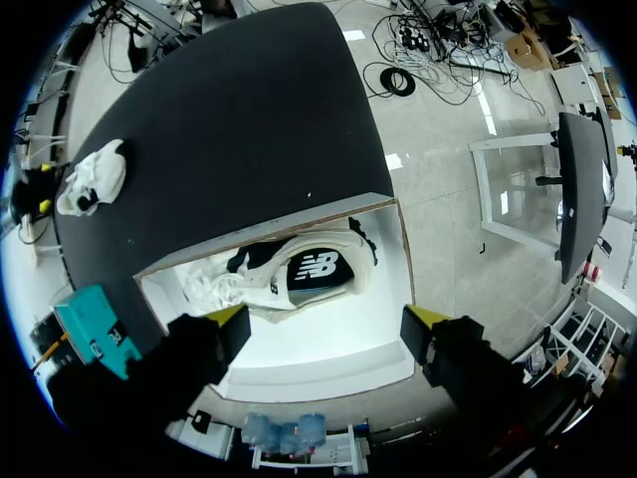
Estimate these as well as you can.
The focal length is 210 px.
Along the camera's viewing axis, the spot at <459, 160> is 1.017 m out.
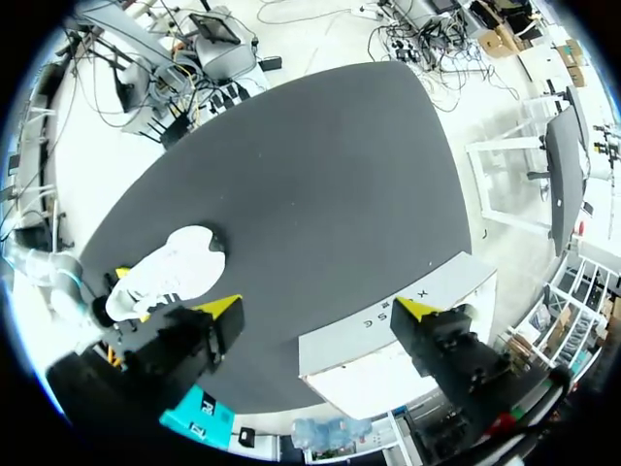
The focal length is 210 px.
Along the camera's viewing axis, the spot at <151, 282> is 0.229 m out.
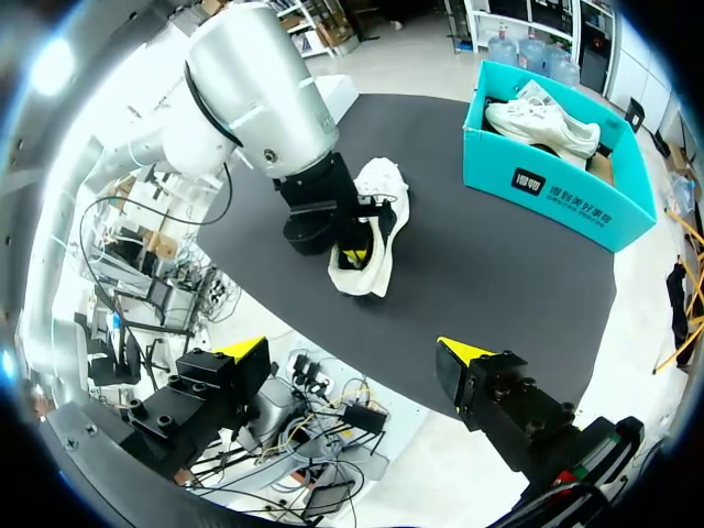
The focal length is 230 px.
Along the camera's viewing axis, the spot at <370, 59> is 2.074 m out.
